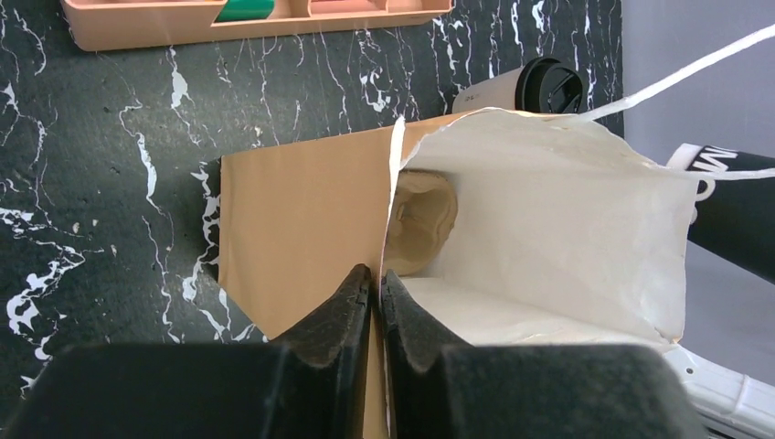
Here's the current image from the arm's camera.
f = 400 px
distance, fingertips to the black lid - 32.4 centimetres.
